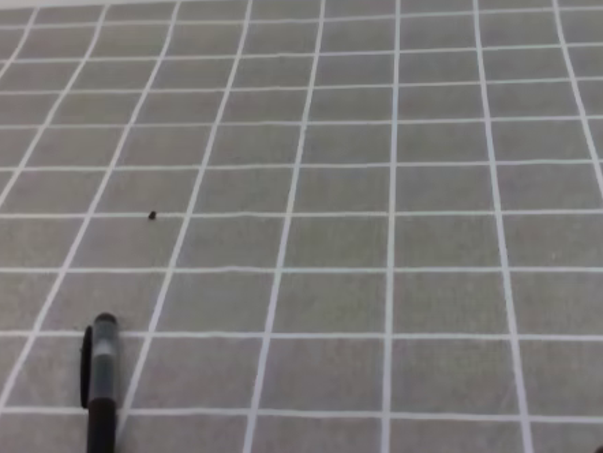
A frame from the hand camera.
- estimated 3D distance, pixel (x=499, y=259) to pixel (x=495, y=253): 0.005 m
- camera range to pixel (x=213, y=310): 0.350 m
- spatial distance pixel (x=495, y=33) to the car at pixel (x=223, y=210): Not found
- camera depth of the pen cap: 0.332 m
